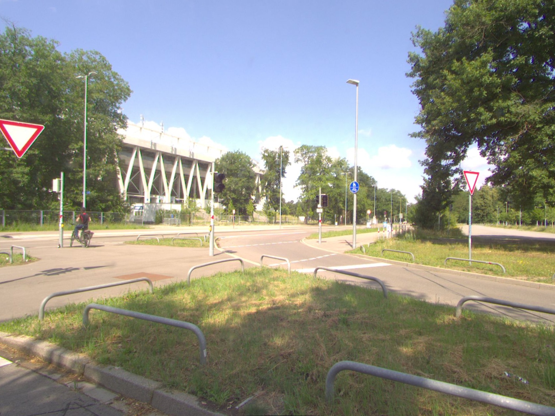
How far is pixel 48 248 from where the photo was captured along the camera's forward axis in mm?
14984

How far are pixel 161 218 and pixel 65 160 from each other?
2082 cm

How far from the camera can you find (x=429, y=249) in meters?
17.2

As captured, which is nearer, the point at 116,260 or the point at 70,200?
the point at 116,260

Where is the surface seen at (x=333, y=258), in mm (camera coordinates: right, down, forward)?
(2256, 1965, 13659)

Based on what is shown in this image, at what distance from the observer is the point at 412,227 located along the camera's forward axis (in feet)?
103

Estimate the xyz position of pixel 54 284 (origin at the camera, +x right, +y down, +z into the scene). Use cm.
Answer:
(-482, 161, 741)

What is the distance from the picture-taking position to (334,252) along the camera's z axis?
16.6 m

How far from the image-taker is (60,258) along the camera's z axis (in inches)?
446

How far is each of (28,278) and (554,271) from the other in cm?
1370

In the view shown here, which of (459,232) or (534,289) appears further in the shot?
(459,232)

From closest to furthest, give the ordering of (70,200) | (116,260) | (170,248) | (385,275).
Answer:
(385,275) → (116,260) → (170,248) → (70,200)

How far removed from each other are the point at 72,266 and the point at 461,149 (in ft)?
58.6

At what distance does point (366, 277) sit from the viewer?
8.89 metres

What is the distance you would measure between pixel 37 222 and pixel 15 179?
514 centimetres

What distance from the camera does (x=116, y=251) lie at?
1412 cm

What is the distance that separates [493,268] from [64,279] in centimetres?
1200

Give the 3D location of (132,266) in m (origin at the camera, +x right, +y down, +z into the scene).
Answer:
(-4.23, 1.64, 9.98)

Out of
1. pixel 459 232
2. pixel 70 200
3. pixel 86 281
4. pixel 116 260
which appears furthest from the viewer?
pixel 70 200

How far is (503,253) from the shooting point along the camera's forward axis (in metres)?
15.5

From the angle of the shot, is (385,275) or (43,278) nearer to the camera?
(43,278)

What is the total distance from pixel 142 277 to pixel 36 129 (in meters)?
3.92

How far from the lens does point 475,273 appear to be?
31.7ft
